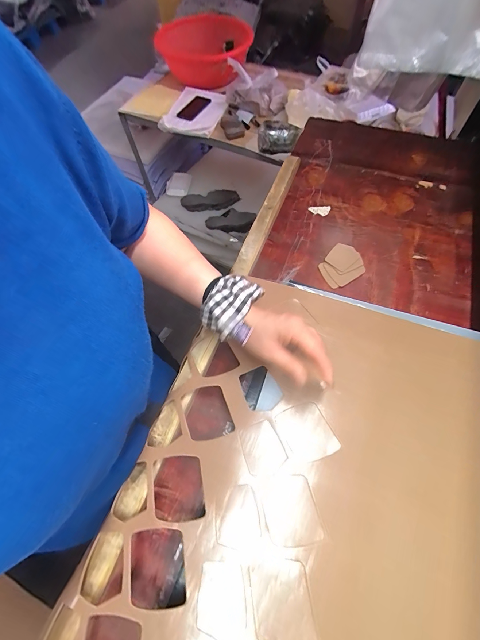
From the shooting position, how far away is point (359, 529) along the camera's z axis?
327 mm

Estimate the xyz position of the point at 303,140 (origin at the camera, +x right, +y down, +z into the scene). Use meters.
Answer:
(0.160, -0.450, 0.719)

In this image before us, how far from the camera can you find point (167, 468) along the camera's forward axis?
1.287ft

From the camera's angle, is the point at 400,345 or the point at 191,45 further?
the point at 191,45

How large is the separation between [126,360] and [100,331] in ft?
0.098

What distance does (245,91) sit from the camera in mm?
1118

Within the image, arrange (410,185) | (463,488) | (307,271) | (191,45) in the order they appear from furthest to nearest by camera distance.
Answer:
(191,45) > (410,185) > (307,271) > (463,488)

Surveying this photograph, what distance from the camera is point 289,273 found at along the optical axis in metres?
0.540

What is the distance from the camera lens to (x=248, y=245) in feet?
1.775

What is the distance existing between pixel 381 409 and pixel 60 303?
0.385 metres

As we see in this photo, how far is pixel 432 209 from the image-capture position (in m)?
0.604

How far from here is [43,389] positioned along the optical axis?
0.187 metres

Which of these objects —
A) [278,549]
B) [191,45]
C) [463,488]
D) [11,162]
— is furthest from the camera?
[191,45]

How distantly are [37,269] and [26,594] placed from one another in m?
0.902

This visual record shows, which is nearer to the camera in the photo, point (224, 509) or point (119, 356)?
point (119, 356)

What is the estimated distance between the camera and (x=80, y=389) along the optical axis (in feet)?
0.663

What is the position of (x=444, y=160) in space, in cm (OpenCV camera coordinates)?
(49.2, -38.3, 69.0)

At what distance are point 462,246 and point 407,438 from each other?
40.9 centimetres

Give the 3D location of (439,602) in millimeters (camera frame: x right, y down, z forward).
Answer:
(217, 308, 312)

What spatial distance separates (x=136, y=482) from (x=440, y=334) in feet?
1.536

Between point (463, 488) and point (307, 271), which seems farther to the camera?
point (307, 271)

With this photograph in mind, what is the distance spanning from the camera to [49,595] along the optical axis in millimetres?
680

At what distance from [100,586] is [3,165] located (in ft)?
1.393
